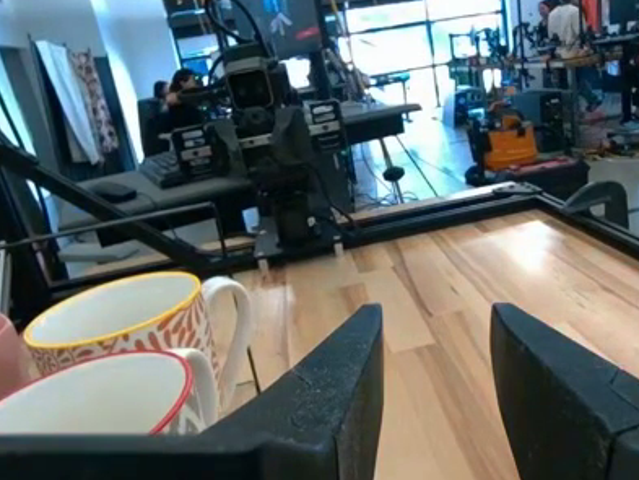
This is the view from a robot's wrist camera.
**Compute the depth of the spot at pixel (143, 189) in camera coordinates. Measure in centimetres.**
117.0

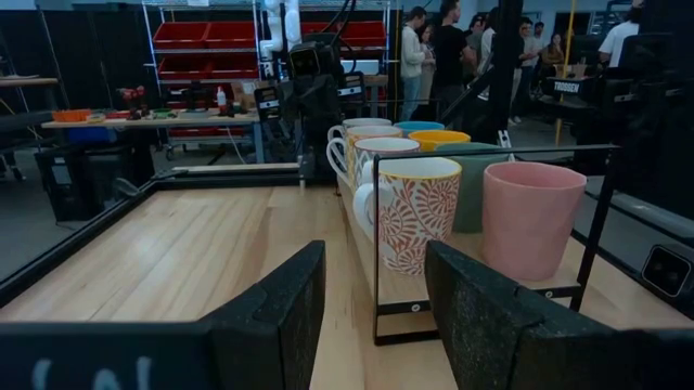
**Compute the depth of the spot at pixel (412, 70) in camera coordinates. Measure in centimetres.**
397.6

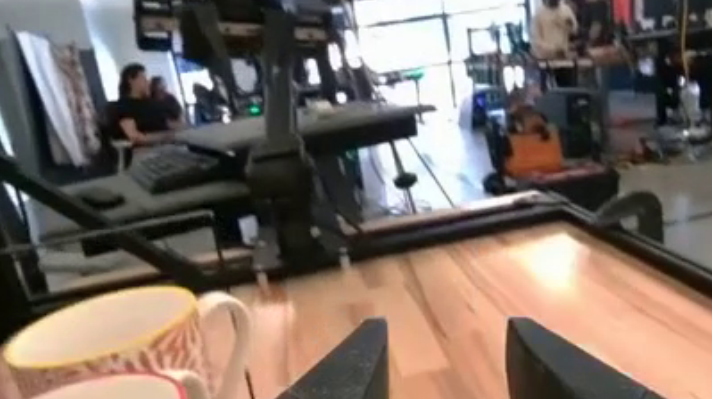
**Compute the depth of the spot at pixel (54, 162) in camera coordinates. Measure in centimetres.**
500.0

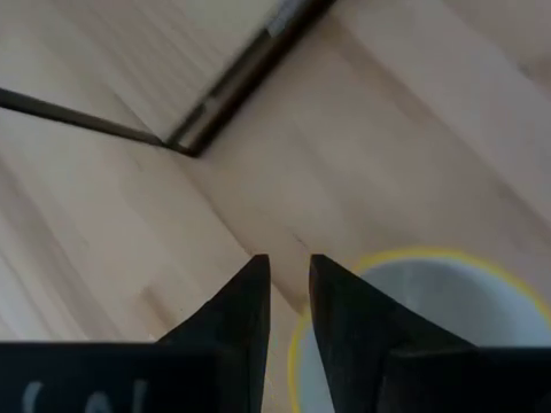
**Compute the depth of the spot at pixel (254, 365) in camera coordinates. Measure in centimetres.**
6.5

